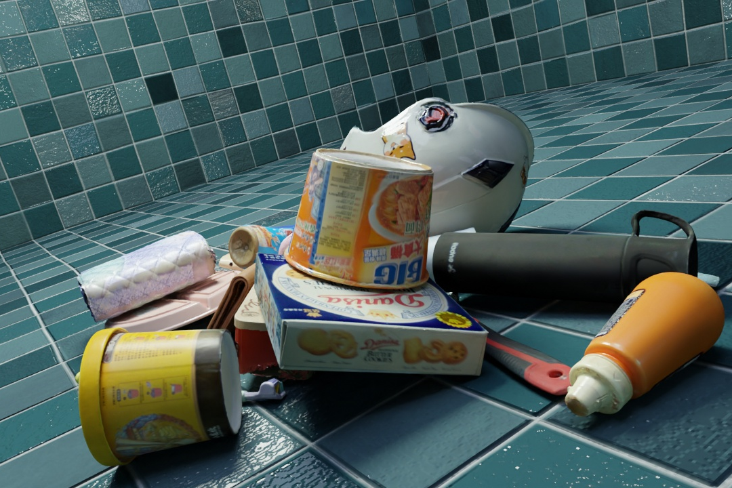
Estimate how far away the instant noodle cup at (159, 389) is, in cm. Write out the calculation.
Edges: (78, 397), (242, 397)
Physical size ≈ 14.5 cm
Size in the image = 242 − 78 = 164 px
Focal length ≈ 620 px
Depth = focal length × physical size / size in the image = 620 × 14.5 / 164 = 54.8 cm
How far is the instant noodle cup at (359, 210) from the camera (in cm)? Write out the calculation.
Edges: (296, 218), (429, 218)
Physical size ≈ 13.4 cm
Size in the image = 429 − 296 = 133 px
Depth = focal length × physical size / size in the image = 620 × 13.4 / 133 = 62.5 cm
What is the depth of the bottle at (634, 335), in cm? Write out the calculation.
Edges: (564, 400), (718, 294)
Physical size ≈ 13.7 cm
Size in the image = √((718 − 564)² + (400 − 294)²) = 187 px
Depth = focal length × physical size / size in the image = 620 × 13.7 / 187 = 45.4 cm
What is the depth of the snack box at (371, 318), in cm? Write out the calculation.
Edges: (259, 306), (486, 345)
Physical size ≈ 21.8 cm
Size in the image = √((486 − 259)² + (345 − 306)²) = 230 px
Depth = focal length × physical size / size in the image = 620 × 21.8 / 230 = 58.8 cm
